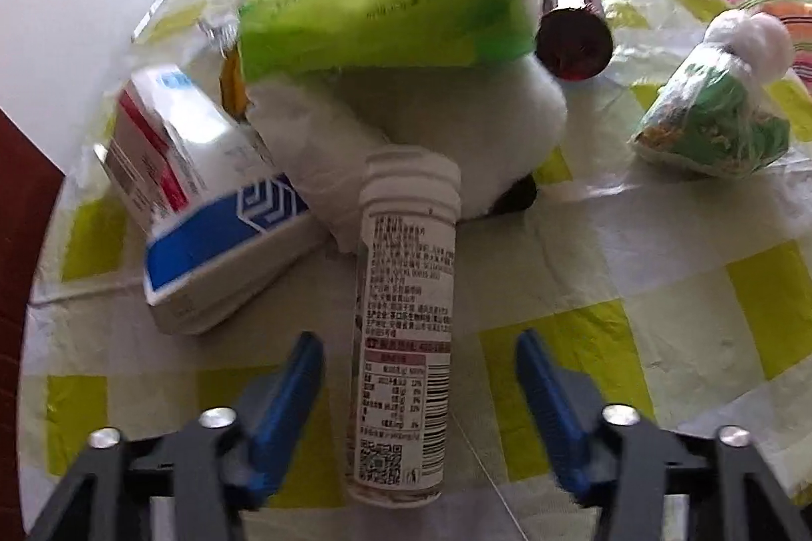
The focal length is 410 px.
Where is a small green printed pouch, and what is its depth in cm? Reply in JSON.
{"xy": [714, 112], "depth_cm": 13.4}
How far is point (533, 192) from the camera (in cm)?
15.8
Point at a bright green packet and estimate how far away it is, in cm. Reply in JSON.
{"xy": [386, 5], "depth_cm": 10.6}
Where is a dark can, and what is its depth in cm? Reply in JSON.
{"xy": [573, 40], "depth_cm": 16.9}
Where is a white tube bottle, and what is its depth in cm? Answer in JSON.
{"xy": [402, 347], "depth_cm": 10.7}
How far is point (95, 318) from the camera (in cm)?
15.8
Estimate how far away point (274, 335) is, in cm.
14.8
